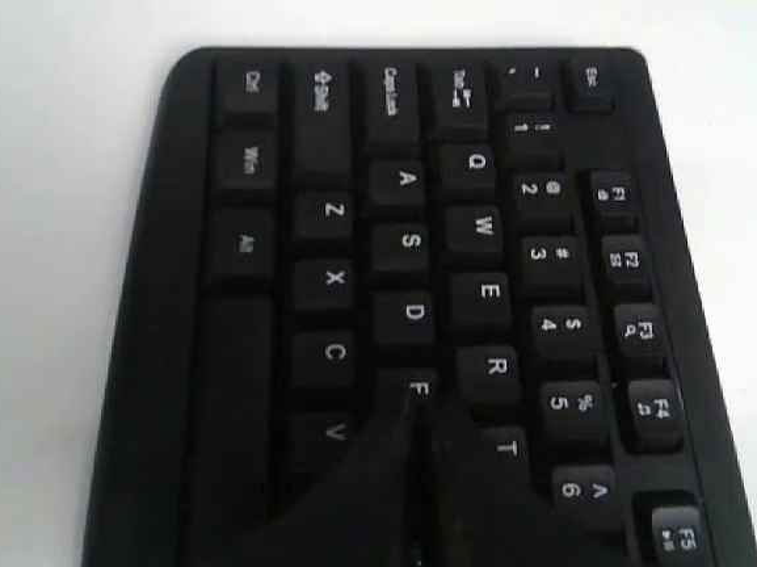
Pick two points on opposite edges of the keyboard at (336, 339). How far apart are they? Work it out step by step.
Real size ≈ 14.3 cm
Edges: (114, 339), (707, 339)
Apparent size = 707 - 114 = 593 px
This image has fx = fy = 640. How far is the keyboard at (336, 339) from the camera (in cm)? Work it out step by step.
Distance from the camera = focal length × real size / apparent size = 640 × 14.3 / 593 = 15.4 cm
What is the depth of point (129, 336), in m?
0.152
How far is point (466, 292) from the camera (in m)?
0.156
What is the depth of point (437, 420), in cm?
10.1
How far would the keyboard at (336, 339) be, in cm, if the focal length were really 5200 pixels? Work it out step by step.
Distance from the camera = focal length × real size / apparent size = 5200 × 14.3 / 593 = 125.4 cm
